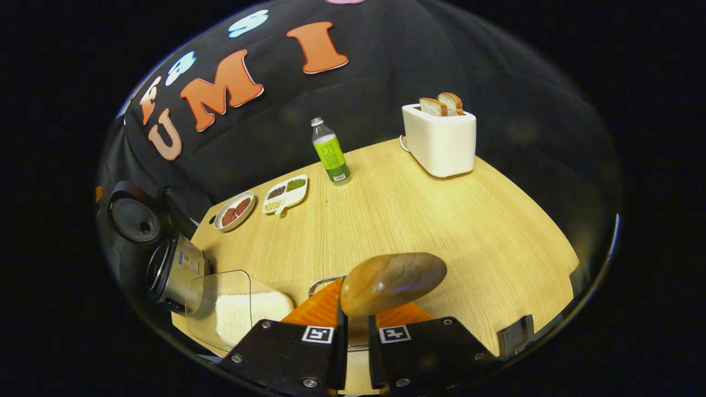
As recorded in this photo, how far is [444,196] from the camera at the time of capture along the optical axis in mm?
334

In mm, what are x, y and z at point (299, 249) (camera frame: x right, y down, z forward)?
(-114, 111, 344)

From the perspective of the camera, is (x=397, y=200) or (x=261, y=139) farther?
(x=261, y=139)

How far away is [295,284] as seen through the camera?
0.275 metres

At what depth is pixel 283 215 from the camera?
0.463 meters

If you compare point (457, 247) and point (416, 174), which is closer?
point (457, 247)

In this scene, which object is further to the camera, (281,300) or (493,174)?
(493,174)

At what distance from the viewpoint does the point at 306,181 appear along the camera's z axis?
0.542 metres

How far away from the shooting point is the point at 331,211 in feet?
1.351

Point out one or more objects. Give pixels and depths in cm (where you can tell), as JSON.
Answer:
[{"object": "rice cooker", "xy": [168, 259]}, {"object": "green bottle", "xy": [329, 151], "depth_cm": 41.8}, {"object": "white toaster", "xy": [441, 140], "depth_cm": 30.2}, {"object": "wooden table", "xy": [441, 231], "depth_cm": 27.3}, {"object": "small plate", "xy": [234, 209], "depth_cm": 57.3}]

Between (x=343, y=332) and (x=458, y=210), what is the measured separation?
0.307 m

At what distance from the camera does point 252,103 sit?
0.489m

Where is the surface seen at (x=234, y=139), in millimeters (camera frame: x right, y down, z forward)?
(-504, -297, 573)

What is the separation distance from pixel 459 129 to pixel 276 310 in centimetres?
50.7

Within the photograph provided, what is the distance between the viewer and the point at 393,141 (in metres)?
0.621

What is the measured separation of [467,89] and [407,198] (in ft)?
2.261

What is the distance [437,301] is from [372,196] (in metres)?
0.290

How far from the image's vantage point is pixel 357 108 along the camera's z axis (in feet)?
1.919
